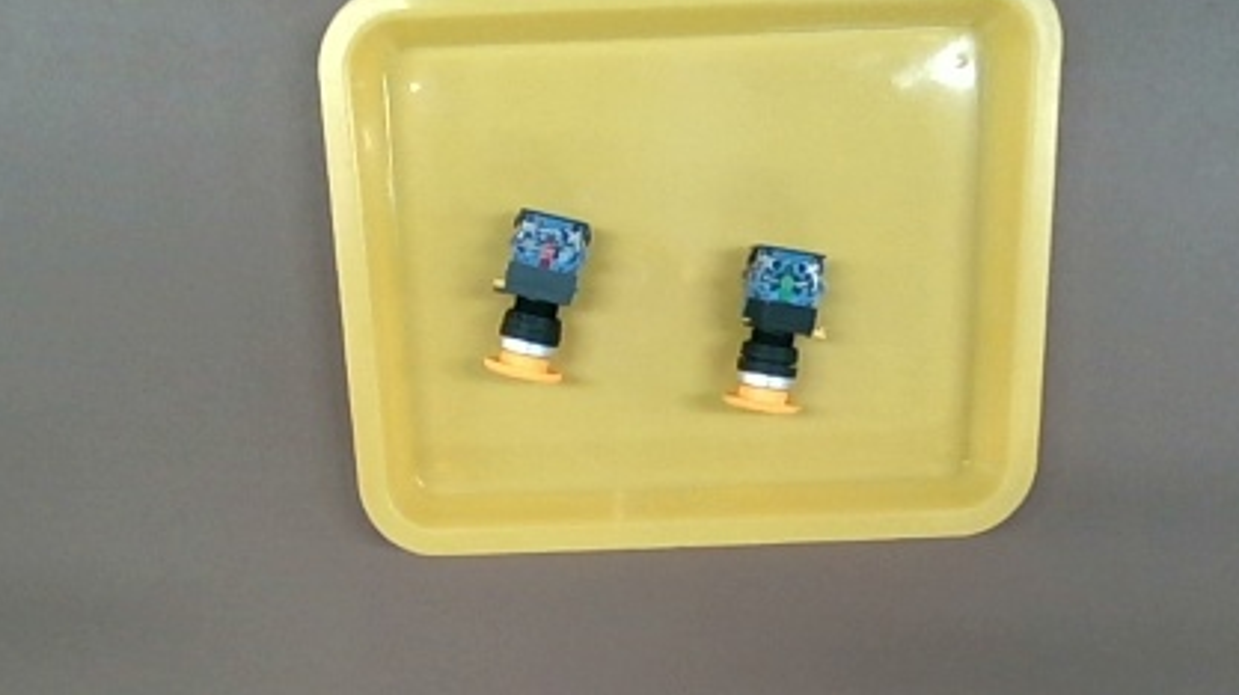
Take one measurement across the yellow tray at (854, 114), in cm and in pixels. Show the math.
True size ≈ 33.2 cm
Opposite edges: (341, 272), (1047, 245)
Apparent size = √((1047 − 341)² + (272 − 245)²) = 707 px
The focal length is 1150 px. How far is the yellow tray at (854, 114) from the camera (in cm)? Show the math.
Distance from the camera = focal length × true size / apparent size = 1150 × 33.2 / 707 = 54.0 cm
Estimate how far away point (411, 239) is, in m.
0.562
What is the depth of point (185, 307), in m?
0.570
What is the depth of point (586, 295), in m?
0.569
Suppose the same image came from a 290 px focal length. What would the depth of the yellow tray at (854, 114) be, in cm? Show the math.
Distance from the camera = focal length × true size / apparent size = 290 × 33.2 / 707 = 13.6 cm
